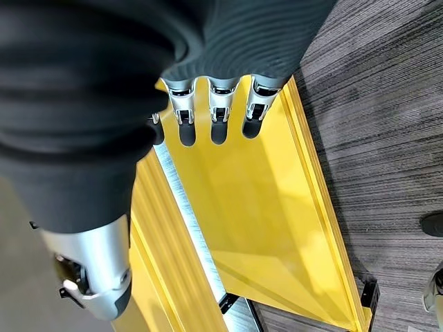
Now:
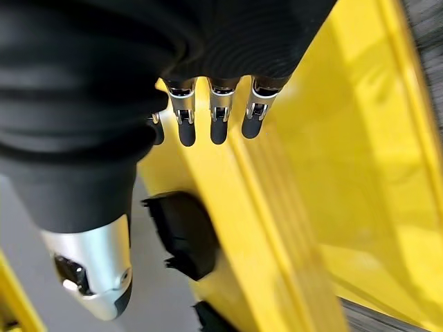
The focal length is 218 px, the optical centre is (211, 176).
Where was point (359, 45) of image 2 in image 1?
hidden
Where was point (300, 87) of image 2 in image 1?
hidden
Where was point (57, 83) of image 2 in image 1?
on the gripper
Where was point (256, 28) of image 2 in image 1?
on the gripper
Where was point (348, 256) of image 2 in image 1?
[263, 263]
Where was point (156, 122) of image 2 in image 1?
on the gripper
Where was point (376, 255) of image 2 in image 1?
[283, 259]
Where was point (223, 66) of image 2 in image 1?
on the gripper
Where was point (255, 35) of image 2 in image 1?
on the gripper
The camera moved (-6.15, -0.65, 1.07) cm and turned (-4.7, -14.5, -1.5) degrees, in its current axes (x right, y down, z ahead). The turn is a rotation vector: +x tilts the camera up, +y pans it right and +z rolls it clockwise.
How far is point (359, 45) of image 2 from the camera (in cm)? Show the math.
In image 1: hidden, so can't triangulate
Depth ≈ 38.2 cm
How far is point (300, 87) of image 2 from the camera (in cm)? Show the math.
In image 1: hidden, so can't triangulate
Depth ≈ 50.9 cm
